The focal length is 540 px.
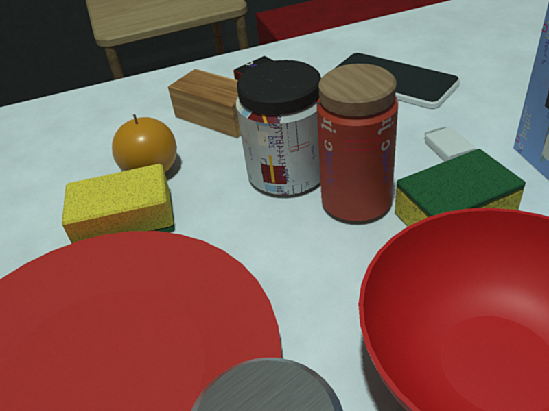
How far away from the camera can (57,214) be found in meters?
0.519

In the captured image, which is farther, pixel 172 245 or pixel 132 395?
pixel 172 245

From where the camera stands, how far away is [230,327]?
15.28 inches

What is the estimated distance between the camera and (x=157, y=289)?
0.429 meters

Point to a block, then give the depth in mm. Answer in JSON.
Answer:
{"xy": [206, 101], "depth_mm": 579}

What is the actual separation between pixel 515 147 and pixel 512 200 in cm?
10.7

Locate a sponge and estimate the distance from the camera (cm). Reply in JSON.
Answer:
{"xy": [118, 204], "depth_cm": 46.3}

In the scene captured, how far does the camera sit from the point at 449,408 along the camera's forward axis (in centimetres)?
33.2

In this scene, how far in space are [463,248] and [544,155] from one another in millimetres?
158

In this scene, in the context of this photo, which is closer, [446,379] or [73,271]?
[446,379]

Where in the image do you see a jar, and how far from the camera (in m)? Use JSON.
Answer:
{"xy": [357, 140], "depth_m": 0.409}

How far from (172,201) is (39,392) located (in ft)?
0.685

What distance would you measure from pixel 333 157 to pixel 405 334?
0.147 meters

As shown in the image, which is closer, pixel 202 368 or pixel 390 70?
pixel 202 368

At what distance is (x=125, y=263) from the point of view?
0.446 metres

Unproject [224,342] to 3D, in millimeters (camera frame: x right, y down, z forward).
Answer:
(-35, 98, 381)

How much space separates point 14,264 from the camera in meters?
0.473

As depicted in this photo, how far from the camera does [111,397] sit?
0.363 meters

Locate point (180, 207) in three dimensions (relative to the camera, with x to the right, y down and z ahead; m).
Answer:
(-0.090, 0.002, 0.510)

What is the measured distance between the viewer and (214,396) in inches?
8.95
